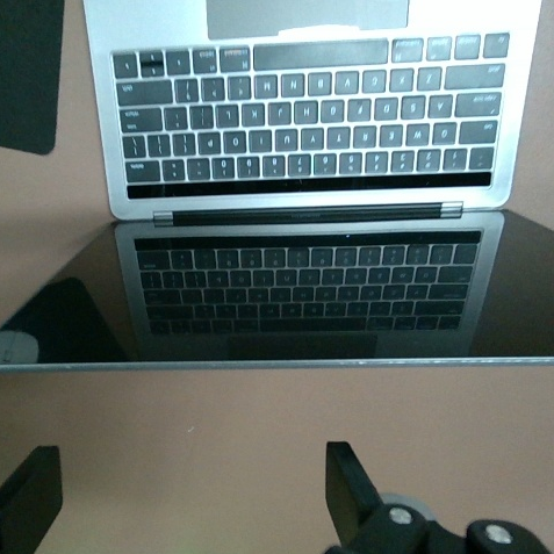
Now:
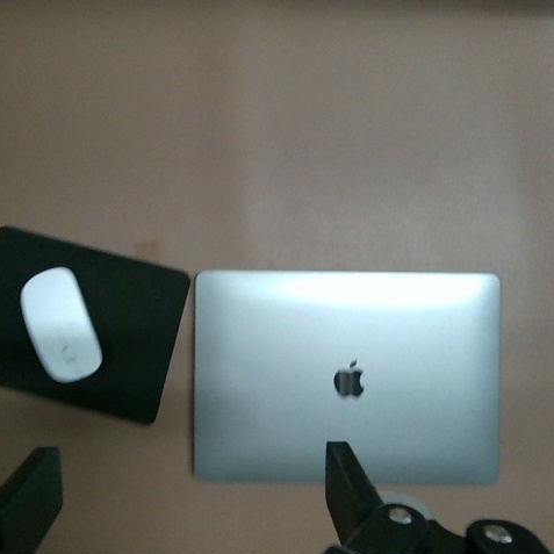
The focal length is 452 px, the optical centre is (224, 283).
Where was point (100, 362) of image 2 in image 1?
out of view
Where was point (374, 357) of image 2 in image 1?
[348, 26]
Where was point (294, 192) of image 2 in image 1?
out of view
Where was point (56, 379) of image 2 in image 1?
out of view
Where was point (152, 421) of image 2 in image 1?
[51, 146]
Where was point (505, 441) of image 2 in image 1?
[530, 147]
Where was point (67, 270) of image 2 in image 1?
out of view
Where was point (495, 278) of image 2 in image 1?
out of view
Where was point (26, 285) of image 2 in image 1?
out of view
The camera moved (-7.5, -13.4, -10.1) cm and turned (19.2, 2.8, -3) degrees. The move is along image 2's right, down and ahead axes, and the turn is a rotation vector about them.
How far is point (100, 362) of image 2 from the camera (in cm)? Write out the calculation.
In image 1: out of view, so can't triangulate
Depth ≈ 45.4 cm
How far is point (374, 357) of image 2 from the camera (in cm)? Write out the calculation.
In image 1: (348, 26)
Lens distortion: small
Without the rotation = (348, 26) rotated by (-19.2, -2.8, 3) degrees = (320, 207)
Parallax in y = 207 - 357 = -150 px
Pixels from centre = 207 - 283 = -76 px
Depth = (focal length * move down - pixels from centre * move ahead) / parallax = (452 * (-13.4) - (-76) * (-10.1)) / (-150) = (-6056.8 - 767.6) / (-150) = -6824.4 / (-150) = 45.5 cm
